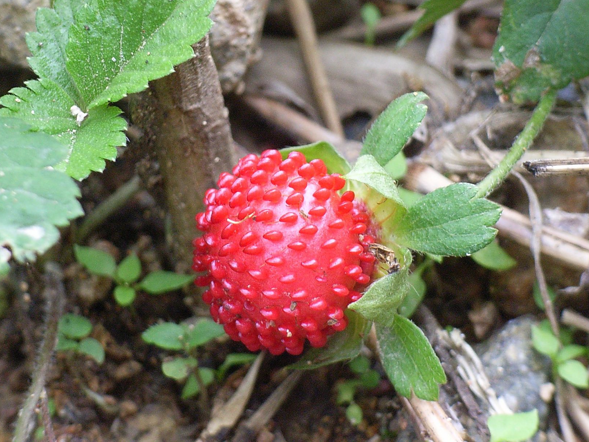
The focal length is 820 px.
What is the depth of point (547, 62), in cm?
6.0
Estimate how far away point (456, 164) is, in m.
0.063
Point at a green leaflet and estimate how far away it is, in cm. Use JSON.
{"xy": [105, 56], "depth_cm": 5.0}
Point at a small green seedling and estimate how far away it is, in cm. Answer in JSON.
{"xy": [128, 275], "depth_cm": 6.2}
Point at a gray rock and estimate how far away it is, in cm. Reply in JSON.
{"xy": [516, 365], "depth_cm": 5.7}
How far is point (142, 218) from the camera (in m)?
0.068
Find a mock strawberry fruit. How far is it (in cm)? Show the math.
Position in the image: (281, 251)
Opposite edges: (277, 151), (283, 352)
Span in pixels = √((283 - 277)² + (352 - 151)²) = 201 px
True span ≈ 1.2 cm
Depth = focal length × true span / span in pixels = 820 × 1.2 / 201 = 4.9 cm
